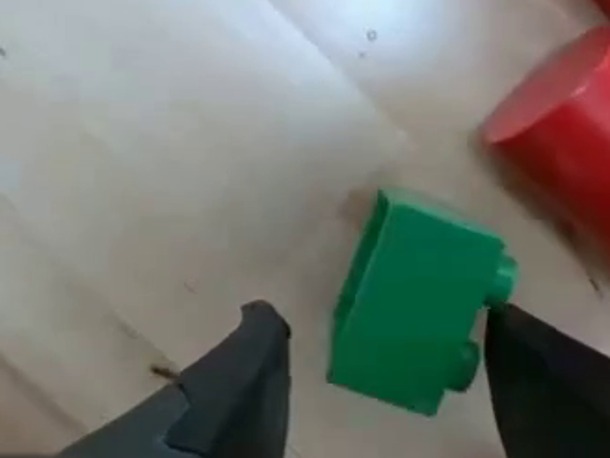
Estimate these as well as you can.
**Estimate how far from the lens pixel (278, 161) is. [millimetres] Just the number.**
124

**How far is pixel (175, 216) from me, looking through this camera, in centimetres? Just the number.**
12.7

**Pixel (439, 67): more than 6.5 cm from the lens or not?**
Yes.

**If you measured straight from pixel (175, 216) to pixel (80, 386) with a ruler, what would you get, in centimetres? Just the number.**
4.5

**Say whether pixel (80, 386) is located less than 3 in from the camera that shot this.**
No.

